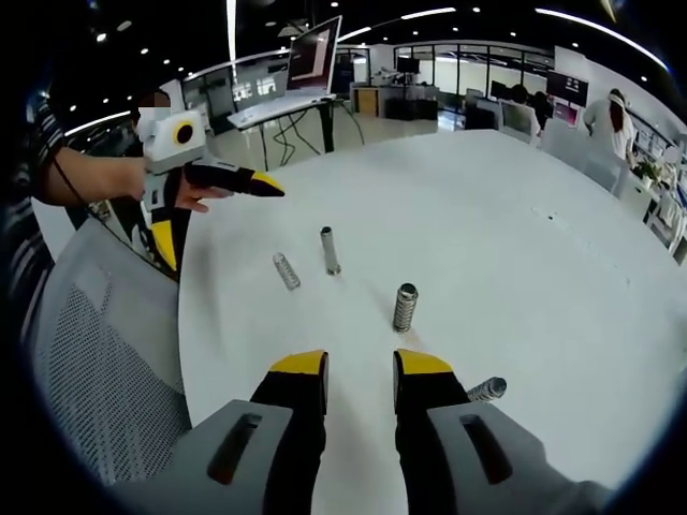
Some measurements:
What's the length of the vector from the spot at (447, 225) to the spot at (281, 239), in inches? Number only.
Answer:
9.1
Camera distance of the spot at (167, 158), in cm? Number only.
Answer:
16.6
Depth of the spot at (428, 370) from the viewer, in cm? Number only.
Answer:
8.1
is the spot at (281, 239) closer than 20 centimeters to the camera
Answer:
nope
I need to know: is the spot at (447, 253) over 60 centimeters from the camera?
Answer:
nope
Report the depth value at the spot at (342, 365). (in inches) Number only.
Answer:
6.8
